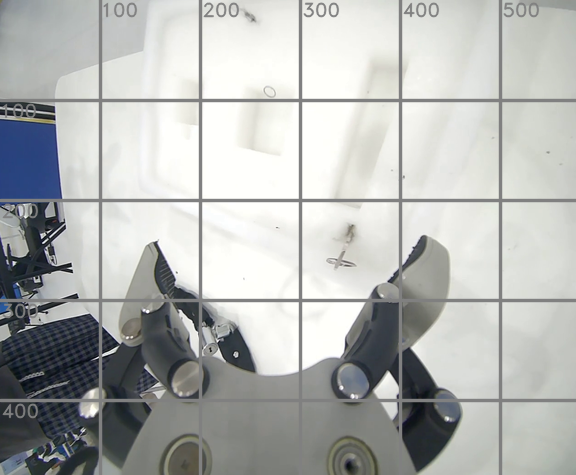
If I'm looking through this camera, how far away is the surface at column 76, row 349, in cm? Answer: 70.3 cm
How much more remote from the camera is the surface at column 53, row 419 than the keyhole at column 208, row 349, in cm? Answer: 32.1 cm
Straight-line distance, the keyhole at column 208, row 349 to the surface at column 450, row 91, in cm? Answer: 31.8 cm
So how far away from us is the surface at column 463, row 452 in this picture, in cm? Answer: 18.6 cm
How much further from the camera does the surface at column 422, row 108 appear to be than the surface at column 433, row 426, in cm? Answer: 5.8 cm
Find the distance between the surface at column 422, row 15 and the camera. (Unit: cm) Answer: 10.8 cm
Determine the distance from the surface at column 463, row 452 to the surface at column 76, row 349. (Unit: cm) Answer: 107.3 cm
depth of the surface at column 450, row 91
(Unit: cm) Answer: 11.4 cm
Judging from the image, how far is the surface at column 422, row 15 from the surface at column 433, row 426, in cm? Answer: 18.6 cm
